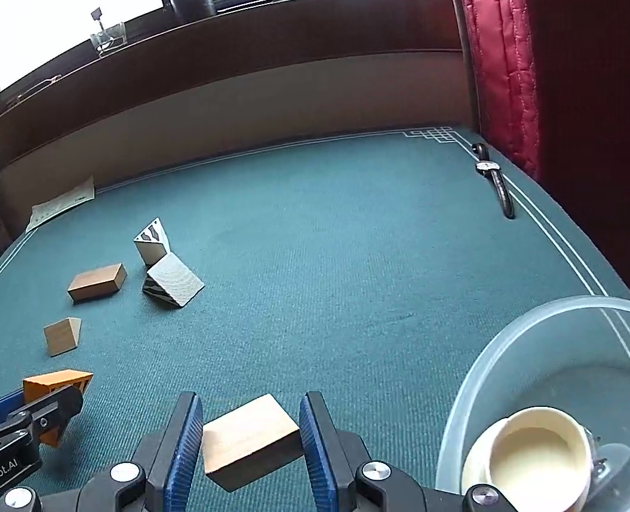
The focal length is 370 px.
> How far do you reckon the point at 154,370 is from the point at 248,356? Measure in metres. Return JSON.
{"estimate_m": 0.069}
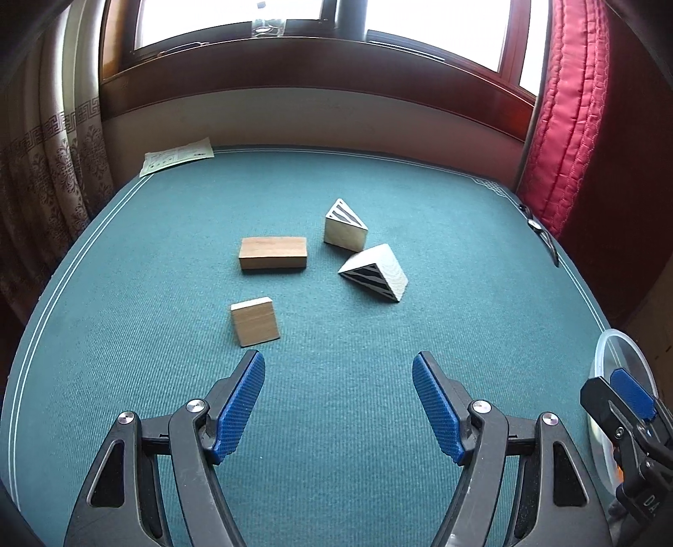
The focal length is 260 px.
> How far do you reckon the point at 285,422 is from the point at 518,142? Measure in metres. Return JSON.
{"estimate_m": 0.731}
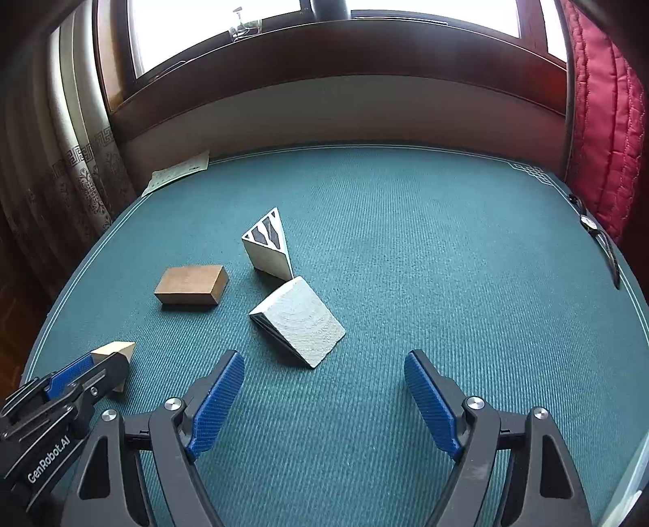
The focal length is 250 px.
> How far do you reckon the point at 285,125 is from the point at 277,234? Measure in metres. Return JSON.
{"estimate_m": 0.345}
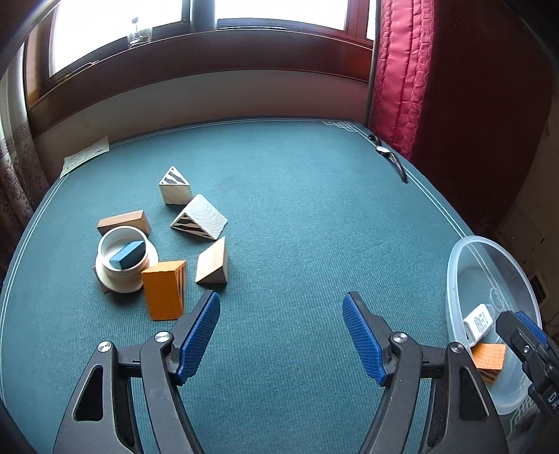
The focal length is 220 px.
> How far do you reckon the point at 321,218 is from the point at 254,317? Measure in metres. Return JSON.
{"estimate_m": 0.132}
